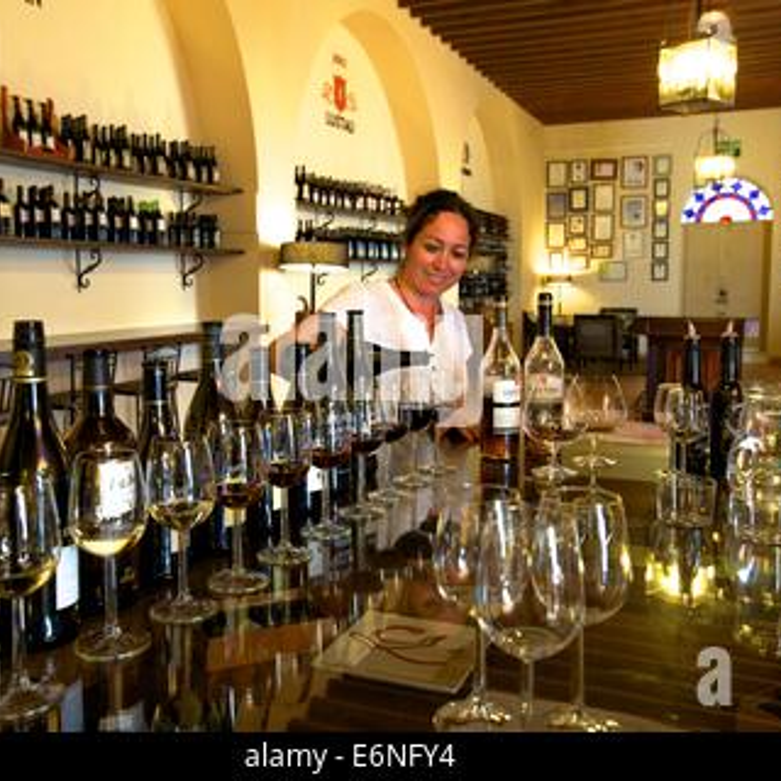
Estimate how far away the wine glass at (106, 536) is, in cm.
91.1
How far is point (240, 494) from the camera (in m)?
1.11
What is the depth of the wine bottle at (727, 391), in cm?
172.4
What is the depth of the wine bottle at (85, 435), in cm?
108.3
